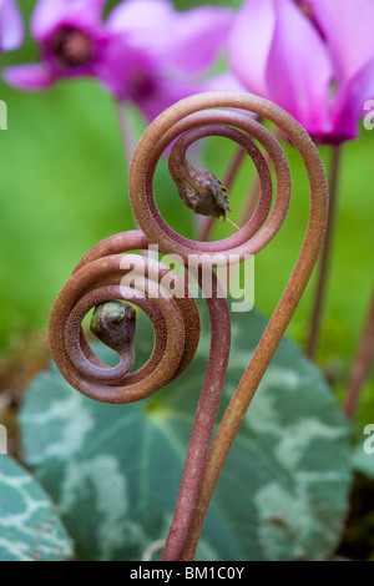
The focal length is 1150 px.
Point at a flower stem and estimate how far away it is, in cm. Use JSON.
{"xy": [202, 428], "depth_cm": 12.7}
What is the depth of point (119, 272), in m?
0.122
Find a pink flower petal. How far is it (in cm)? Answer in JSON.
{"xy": [198, 38], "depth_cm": 20.0}
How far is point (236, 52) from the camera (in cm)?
15.2
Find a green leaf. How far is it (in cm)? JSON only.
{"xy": [152, 446], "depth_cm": 17.9}
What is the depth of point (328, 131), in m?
0.149
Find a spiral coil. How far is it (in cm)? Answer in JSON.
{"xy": [181, 306], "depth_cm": 12.3}
